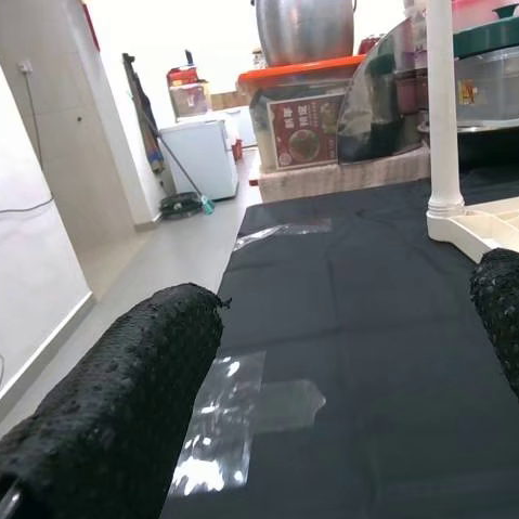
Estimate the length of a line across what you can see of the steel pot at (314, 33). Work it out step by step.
Physical size ~ 25.5 cm
Endpoints: (259, 33), (353, 33)
Size in the image = 353 - 259 = 94 px
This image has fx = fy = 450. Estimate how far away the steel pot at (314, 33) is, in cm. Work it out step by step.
Distance = focal length * physical size / size in the image = 450 * 25.5 / 94 = 122.1 cm
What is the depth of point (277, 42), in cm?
118.7
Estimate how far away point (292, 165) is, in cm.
125.0
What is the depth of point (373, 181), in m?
1.234
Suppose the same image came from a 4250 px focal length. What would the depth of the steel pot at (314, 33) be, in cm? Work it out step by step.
Distance = focal length * physical size / size in the image = 4250 * 25.5 / 94 = 1152.9 cm
